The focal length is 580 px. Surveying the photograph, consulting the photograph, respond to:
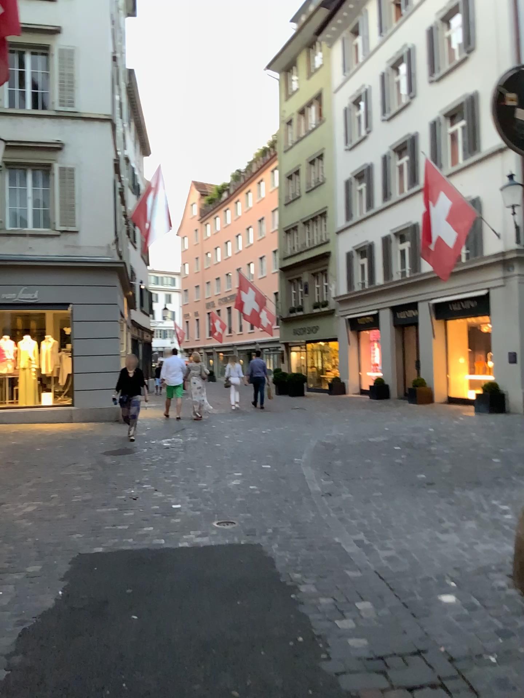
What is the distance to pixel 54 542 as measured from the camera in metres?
4.25

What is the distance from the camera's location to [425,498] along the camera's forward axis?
4.96 m

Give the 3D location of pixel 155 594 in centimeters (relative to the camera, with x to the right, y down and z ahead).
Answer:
(-60, 144, 331)

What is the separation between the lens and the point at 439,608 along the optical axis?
121 inches

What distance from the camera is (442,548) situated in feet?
12.9

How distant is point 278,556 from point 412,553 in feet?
2.95

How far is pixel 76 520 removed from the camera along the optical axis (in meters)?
4.77

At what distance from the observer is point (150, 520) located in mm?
4820

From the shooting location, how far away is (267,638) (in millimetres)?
2787

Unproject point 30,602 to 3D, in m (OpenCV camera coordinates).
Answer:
(-1.28, 1.45, 3.22)

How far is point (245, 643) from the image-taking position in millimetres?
2736

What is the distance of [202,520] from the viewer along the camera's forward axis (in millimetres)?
4809

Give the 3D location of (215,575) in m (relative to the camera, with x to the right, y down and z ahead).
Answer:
(-0.28, 1.45, 3.59)

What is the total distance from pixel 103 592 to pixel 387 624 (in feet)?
5.27
